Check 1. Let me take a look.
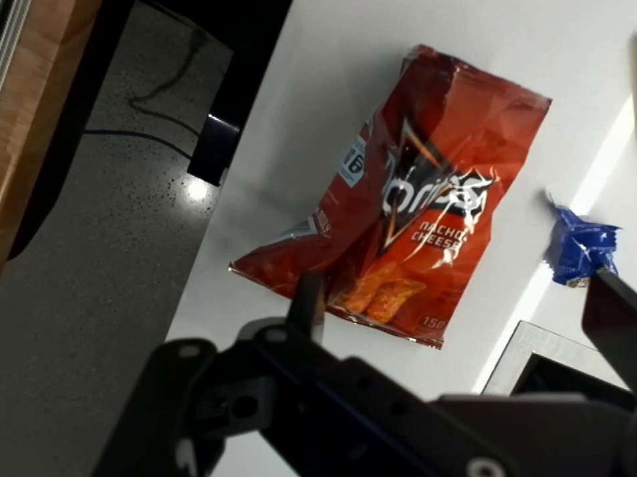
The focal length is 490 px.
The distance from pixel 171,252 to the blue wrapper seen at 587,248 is 44 inches.
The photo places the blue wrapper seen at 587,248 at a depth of 11 inches.
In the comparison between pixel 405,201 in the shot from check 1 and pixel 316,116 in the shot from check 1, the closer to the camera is pixel 405,201 in the shot from check 1.
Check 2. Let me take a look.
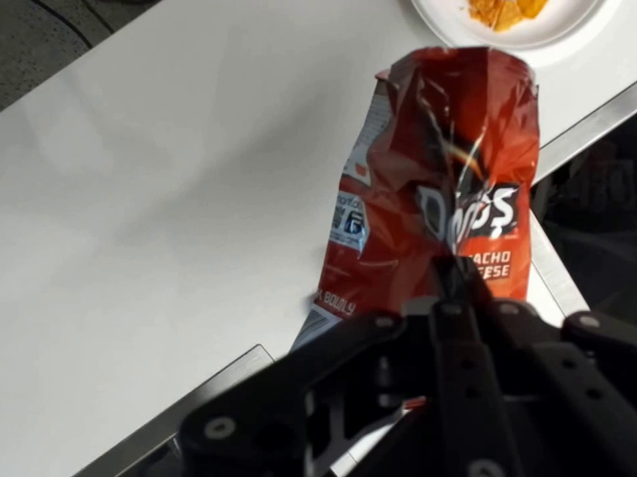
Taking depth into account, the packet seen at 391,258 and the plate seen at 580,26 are 9 inches apart.
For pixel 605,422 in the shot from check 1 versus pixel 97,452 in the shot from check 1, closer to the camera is pixel 605,422 in the shot from check 1.
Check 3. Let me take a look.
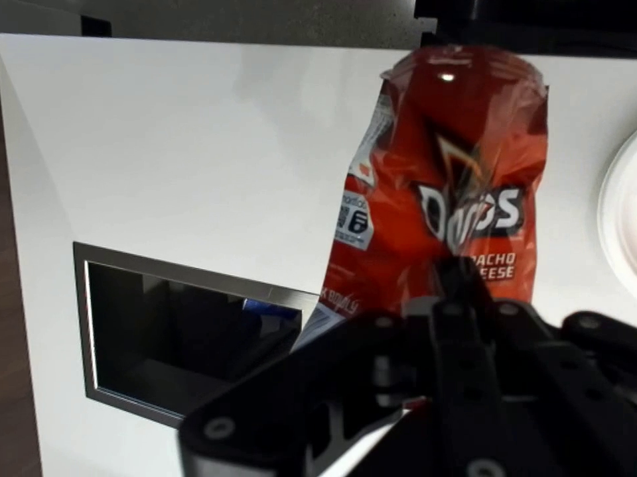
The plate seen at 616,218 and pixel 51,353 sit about 24 inches from each other.
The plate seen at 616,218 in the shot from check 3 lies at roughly 12 inches from the camera.
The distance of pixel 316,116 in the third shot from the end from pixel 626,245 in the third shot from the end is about 8 inches.
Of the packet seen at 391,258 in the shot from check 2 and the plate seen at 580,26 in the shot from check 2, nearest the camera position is the packet.
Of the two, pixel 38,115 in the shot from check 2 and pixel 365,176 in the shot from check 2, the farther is pixel 38,115 in the shot from check 2.
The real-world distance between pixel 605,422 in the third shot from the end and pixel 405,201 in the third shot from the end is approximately 5 inches.
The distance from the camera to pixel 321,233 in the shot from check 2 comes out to 12 inches.
